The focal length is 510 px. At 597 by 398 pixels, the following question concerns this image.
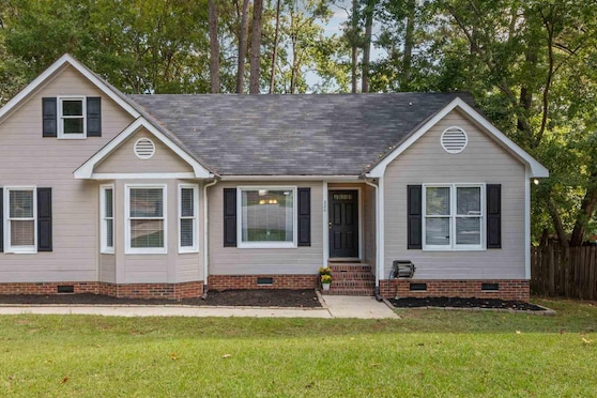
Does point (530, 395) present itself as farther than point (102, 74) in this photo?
No

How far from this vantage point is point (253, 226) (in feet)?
46.7

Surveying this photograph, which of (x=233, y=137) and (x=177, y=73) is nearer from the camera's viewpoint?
(x=233, y=137)

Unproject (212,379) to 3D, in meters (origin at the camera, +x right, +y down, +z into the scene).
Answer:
(-0.99, 2.04, 5.73)

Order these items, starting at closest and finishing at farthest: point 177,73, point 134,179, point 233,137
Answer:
point 134,179 < point 233,137 < point 177,73

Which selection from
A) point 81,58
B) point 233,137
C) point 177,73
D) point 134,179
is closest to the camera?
point 134,179

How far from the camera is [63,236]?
13.2 m

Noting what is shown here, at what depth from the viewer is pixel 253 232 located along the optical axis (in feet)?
46.6

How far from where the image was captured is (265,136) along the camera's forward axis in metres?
15.4

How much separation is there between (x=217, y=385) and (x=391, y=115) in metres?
12.6

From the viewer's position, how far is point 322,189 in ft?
46.7

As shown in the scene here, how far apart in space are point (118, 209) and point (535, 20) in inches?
526

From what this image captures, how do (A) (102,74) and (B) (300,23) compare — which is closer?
(A) (102,74)

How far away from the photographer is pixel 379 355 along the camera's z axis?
6.82 m

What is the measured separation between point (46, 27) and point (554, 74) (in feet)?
70.5

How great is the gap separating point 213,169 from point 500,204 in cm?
753

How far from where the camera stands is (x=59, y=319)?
9.94 meters

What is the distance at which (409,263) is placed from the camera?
43.7 ft

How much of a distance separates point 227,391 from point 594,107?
51.0 ft

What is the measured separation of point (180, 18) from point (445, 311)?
22393 millimetres

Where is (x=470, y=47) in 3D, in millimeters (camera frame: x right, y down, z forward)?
(6052, -5384, 18727)

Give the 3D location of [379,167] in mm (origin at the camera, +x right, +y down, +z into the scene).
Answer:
(2022, -801, 13266)

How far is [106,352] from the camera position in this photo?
23.1ft
